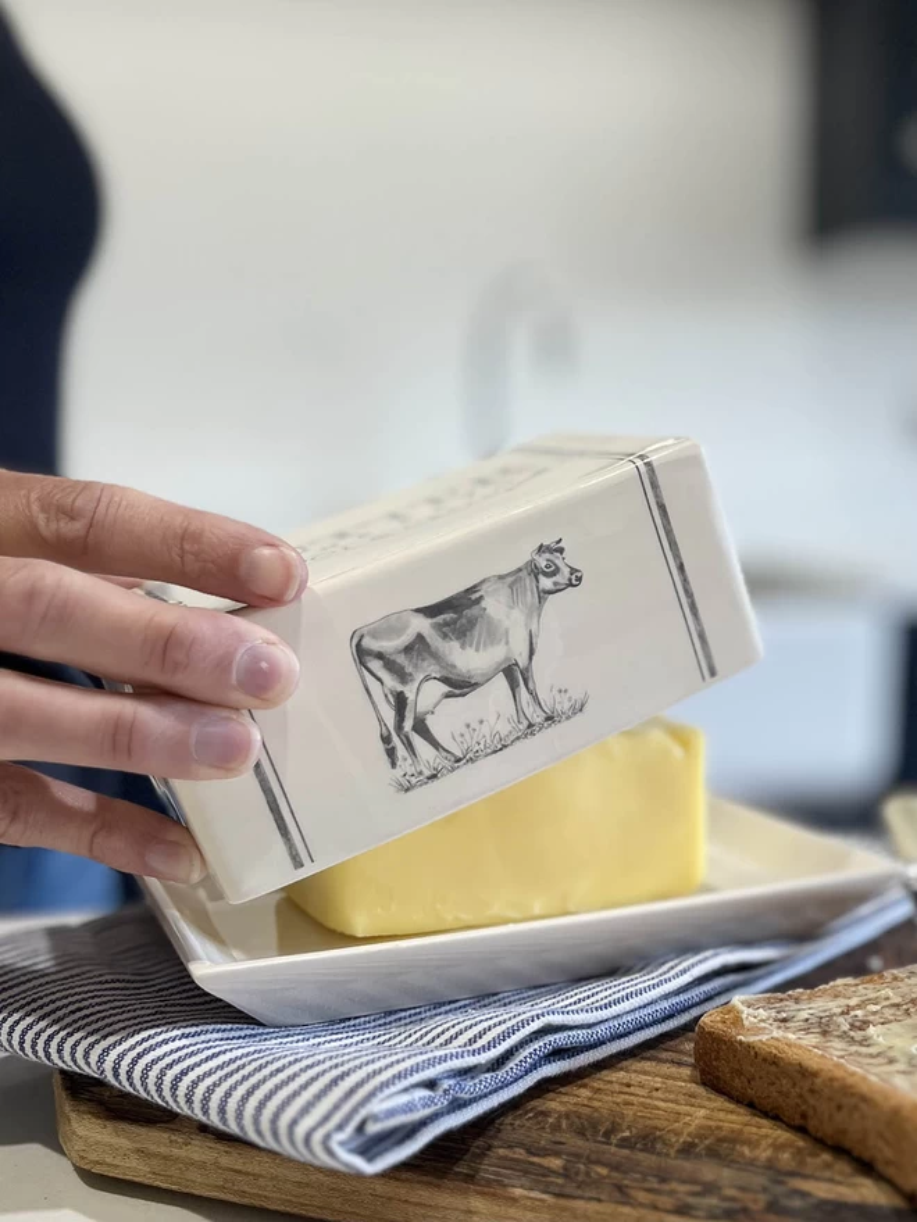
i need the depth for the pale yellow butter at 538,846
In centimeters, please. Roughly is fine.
About 43 centimeters.
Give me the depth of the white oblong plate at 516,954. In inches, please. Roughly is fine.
About 16 inches.
